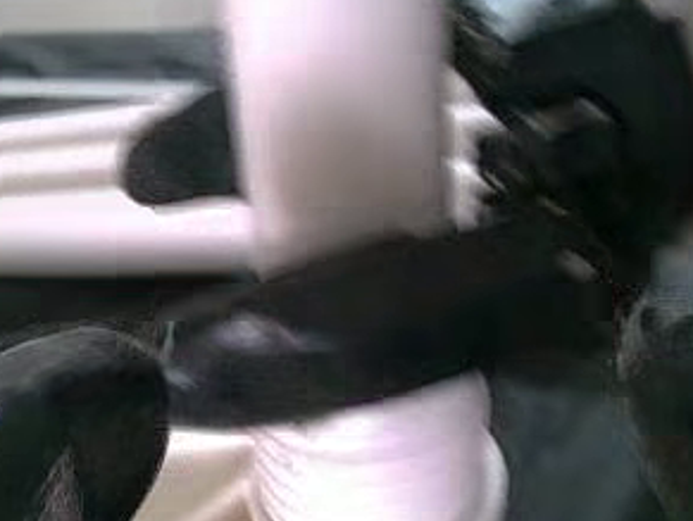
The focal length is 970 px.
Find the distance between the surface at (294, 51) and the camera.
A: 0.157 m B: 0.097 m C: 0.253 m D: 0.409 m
A
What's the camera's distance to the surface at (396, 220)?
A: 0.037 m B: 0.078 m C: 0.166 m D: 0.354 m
C
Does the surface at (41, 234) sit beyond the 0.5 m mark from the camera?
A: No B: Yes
A
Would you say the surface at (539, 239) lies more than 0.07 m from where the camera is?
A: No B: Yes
B
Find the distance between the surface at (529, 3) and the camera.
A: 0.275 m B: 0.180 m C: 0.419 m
B
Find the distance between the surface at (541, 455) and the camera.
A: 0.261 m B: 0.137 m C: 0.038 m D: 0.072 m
A
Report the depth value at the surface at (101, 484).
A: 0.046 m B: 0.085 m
B
